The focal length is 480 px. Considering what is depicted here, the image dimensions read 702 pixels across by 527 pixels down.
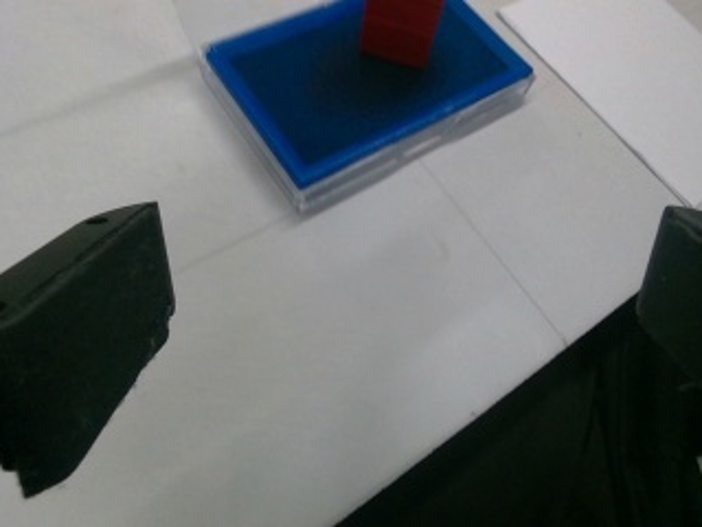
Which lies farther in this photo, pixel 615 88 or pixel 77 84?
pixel 615 88

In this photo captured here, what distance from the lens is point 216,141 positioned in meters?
0.212

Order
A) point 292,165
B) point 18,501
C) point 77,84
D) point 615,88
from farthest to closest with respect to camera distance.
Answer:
point 615,88 > point 77,84 > point 292,165 > point 18,501

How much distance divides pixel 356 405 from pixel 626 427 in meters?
0.116

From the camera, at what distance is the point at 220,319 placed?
17.9cm

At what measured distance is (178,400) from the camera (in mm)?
166

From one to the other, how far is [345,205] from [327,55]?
7.3 centimetres

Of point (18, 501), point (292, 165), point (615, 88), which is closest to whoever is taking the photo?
point (18, 501)

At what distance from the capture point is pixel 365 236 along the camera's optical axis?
199mm

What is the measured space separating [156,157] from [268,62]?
6.5cm

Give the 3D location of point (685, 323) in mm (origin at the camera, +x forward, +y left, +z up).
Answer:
(76, -56, -10)

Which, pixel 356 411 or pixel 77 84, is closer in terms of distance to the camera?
pixel 356 411

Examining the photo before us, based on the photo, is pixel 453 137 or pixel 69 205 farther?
pixel 453 137

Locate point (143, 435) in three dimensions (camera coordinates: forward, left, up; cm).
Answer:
(16.0, 6.8, -5.7)

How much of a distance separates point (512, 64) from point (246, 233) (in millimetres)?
151

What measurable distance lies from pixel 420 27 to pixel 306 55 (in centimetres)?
5.3

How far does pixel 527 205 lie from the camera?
0.213 metres

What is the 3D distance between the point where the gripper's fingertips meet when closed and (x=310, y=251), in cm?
9.0

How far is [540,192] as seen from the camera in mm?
217

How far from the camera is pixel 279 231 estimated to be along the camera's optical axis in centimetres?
19.6

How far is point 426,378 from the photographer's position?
0.177 meters

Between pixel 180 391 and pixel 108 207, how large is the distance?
0.266 feet

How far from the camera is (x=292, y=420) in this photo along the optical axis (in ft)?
0.546

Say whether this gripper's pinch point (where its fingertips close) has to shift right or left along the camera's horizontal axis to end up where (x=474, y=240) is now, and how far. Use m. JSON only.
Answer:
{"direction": "right", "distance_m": 0.044}

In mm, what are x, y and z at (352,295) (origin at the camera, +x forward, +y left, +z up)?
(188, -1, -12)

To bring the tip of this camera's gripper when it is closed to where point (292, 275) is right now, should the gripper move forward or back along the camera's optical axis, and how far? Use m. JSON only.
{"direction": "forward", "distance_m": 0.081}

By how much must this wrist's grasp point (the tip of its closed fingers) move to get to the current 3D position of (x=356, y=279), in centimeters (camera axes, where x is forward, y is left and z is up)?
(8.3, 0.7, -1.1)
